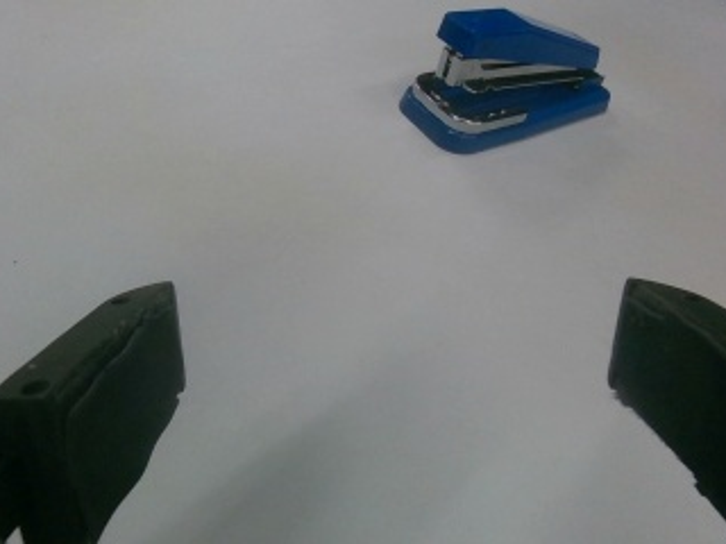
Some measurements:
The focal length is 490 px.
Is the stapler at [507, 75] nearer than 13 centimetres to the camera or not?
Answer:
no
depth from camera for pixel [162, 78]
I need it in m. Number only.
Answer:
0.267
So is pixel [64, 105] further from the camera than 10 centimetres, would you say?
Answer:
yes
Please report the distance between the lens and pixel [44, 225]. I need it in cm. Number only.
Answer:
18.7
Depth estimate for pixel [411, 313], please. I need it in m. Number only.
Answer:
0.186
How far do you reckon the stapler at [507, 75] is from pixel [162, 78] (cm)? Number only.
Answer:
18.9
